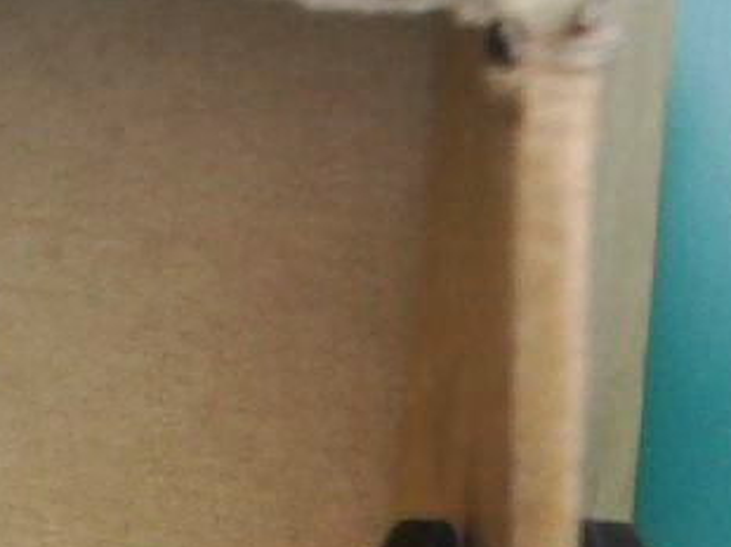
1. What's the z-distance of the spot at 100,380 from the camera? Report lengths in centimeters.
Approx. 21.8 cm.
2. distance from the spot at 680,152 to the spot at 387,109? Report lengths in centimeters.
Approx. 5.6 cm.
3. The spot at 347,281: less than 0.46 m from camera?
Yes.
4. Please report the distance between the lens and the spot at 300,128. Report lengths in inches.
Approx. 7.9 in.
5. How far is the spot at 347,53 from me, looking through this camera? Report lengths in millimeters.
Approx. 196 mm.
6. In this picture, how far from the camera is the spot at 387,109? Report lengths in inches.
Approx. 7.7 in.
